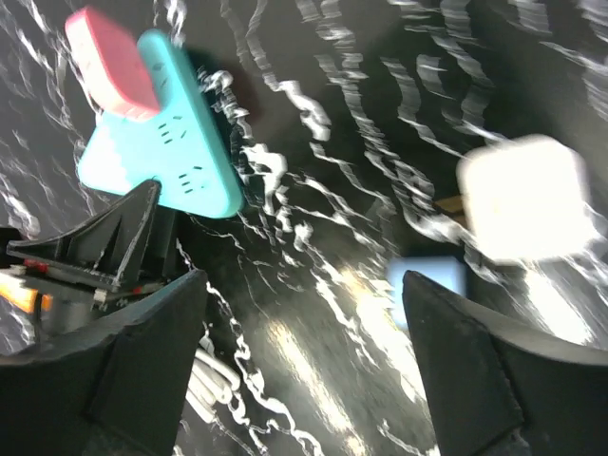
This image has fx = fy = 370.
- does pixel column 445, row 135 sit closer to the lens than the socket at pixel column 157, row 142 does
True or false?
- true
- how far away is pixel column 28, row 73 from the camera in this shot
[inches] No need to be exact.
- ~16in
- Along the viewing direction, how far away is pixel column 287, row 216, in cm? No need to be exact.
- ~30cm
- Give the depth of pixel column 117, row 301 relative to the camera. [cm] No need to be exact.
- ~28cm
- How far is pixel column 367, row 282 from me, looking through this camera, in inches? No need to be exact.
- ~11in
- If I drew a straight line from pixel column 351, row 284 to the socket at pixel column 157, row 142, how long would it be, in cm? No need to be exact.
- ~19cm
